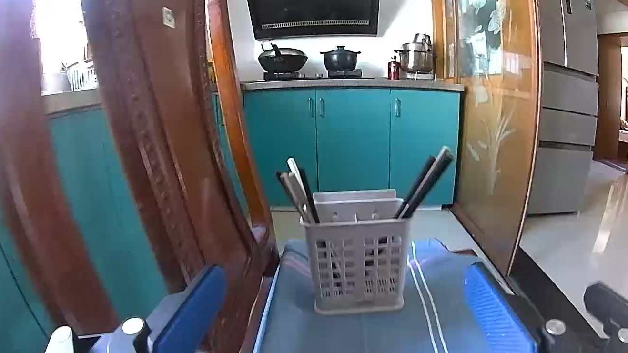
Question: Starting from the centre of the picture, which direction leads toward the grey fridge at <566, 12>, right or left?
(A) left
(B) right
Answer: B

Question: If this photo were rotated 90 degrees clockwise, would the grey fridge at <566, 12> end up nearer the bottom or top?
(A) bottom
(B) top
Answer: A

